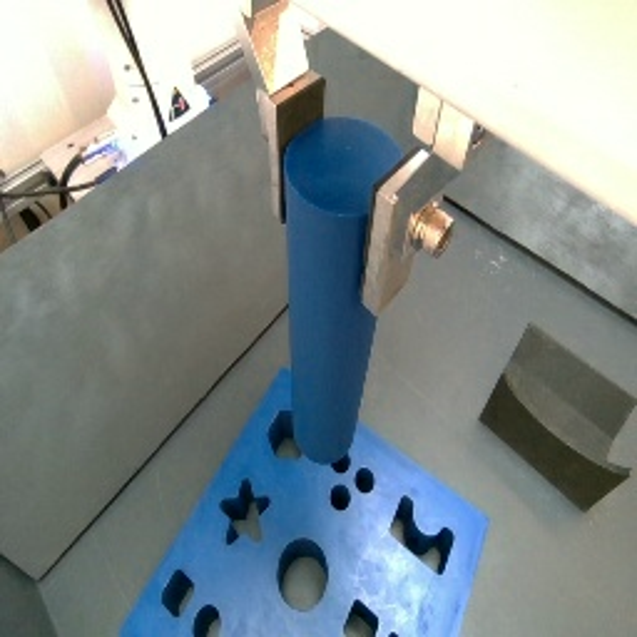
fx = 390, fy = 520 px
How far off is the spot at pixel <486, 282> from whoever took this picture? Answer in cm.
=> 54.1 cm
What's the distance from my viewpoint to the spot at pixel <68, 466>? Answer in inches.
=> 15.2 in
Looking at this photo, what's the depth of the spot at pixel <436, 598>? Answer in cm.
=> 31.7 cm
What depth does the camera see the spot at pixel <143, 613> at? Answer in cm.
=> 31.7 cm
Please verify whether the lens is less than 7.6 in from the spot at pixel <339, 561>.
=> no
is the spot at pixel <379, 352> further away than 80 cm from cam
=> no
